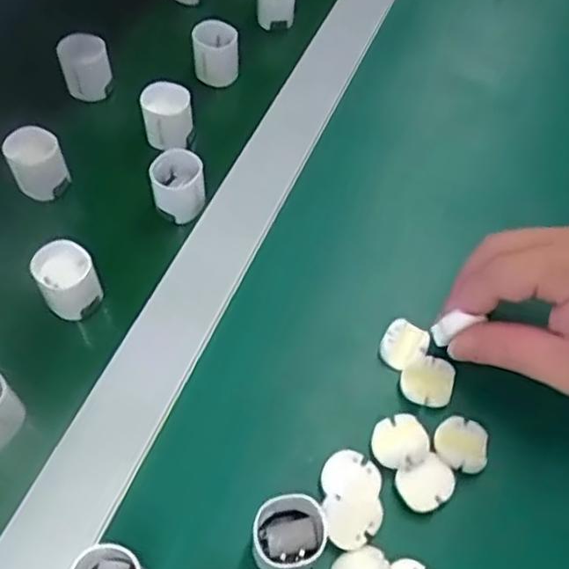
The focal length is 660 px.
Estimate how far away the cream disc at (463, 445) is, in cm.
32.9
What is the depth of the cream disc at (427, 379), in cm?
34.5
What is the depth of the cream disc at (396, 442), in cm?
32.7
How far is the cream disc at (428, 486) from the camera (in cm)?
31.9
